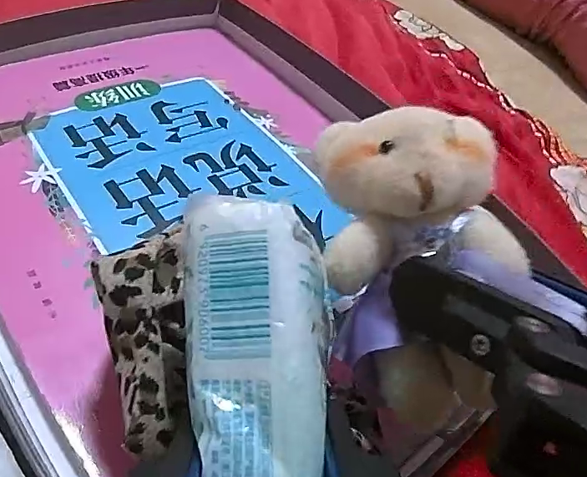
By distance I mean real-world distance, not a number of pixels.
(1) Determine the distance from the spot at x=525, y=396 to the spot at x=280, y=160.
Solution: 20.4 cm or so.
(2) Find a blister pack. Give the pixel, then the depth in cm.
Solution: There isn't a blister pack in this view.
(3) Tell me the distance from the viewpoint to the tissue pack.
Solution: It's 9.2 cm away.
